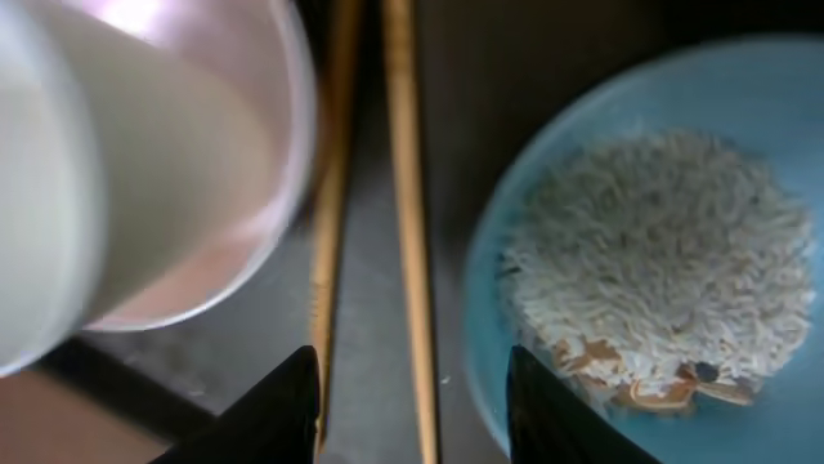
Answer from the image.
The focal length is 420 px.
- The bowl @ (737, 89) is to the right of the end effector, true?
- Yes
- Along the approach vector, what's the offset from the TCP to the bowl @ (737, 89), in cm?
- 4.7cm
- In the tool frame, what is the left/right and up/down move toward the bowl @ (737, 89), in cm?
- 8.9cm right and 5.9cm up
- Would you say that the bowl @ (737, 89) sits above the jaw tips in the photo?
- Yes
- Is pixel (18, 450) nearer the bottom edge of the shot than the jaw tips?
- Yes
